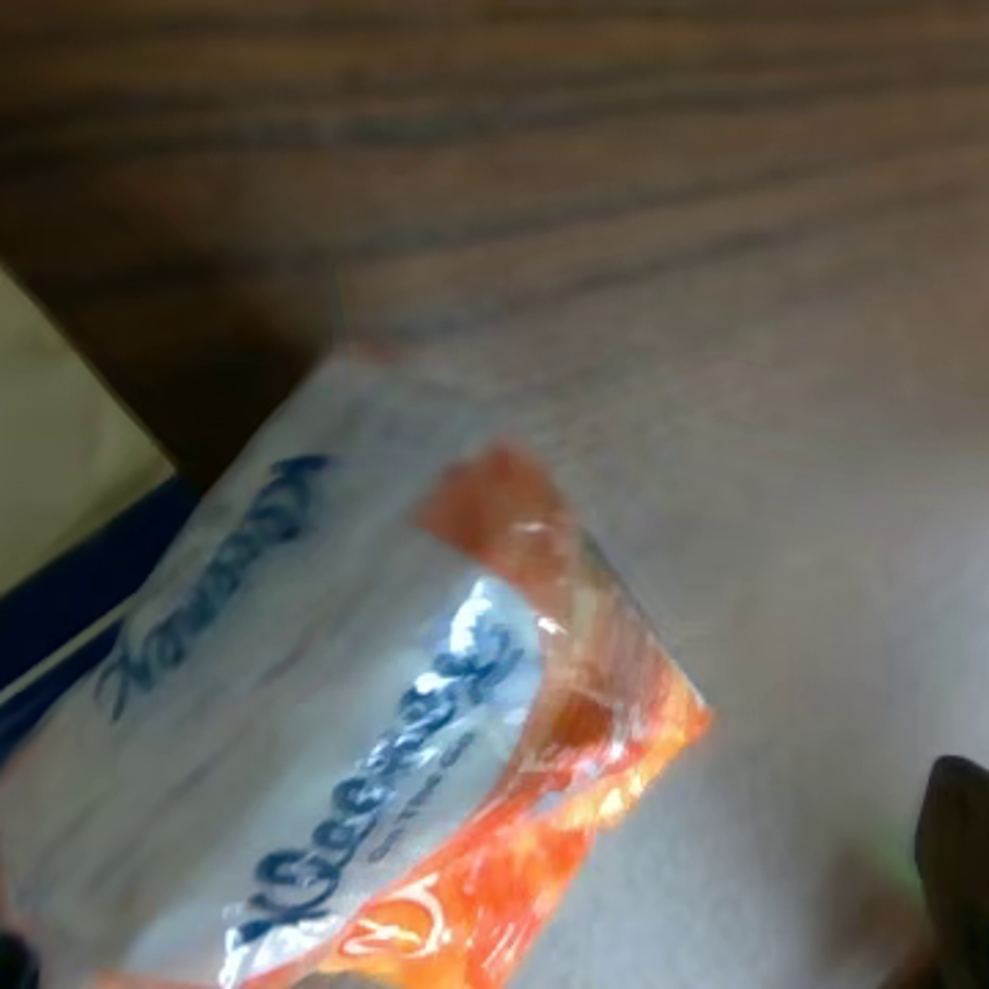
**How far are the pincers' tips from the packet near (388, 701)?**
3.2 centimeters.

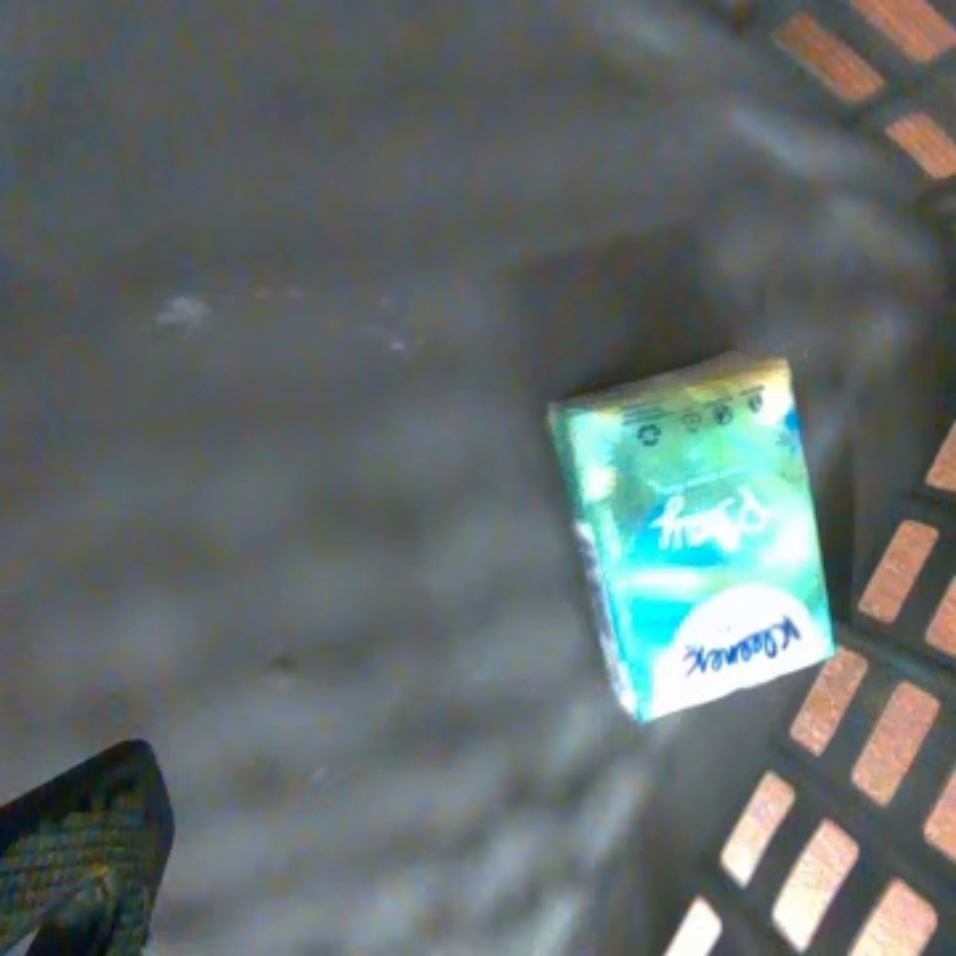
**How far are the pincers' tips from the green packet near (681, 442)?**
10.4 centimeters.

